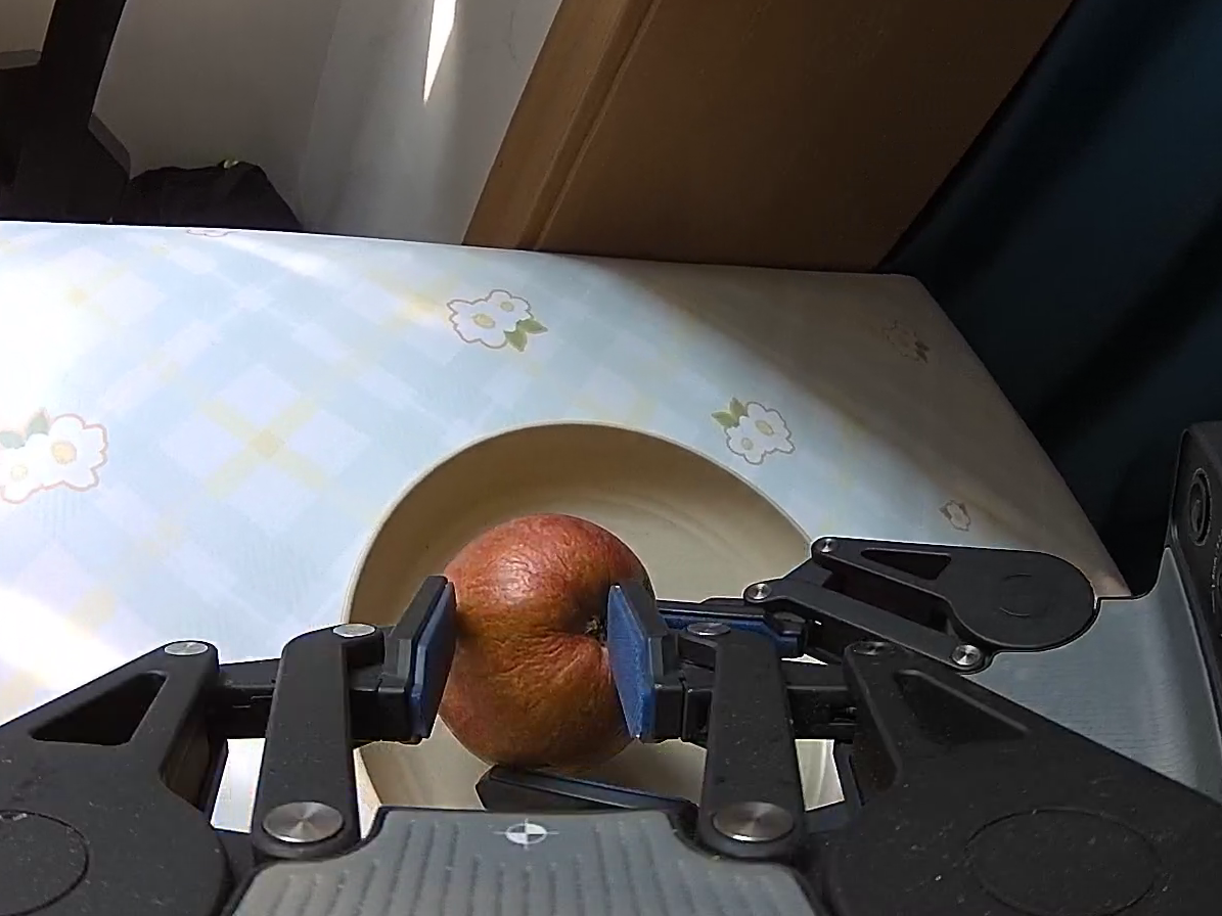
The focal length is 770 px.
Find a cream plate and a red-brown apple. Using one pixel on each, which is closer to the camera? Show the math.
Cream plate: at (707, 481), depth ≈ 27.8 cm
Red-brown apple: at (533, 645), depth ≈ 14.3 cm
Comparison: 14.3 < 27.8
Closer: red-brown apple
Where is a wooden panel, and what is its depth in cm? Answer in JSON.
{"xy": [748, 31], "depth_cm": 33.2}
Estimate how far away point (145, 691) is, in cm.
8.3
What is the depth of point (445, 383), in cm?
29.5
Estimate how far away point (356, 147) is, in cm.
75.9
